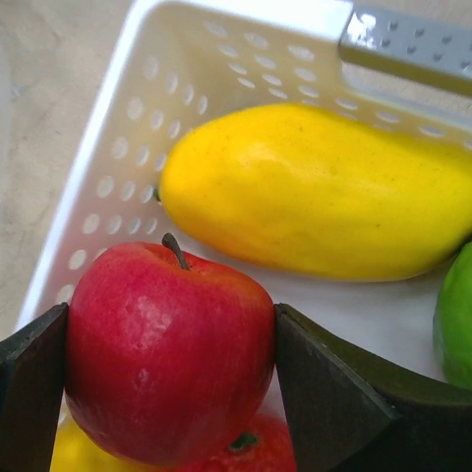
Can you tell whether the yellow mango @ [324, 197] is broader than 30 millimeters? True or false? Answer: true
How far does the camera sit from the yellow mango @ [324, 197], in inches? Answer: 5 inches
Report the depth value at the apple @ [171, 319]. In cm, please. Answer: 11 centimeters
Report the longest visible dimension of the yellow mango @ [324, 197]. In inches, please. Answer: 4 inches
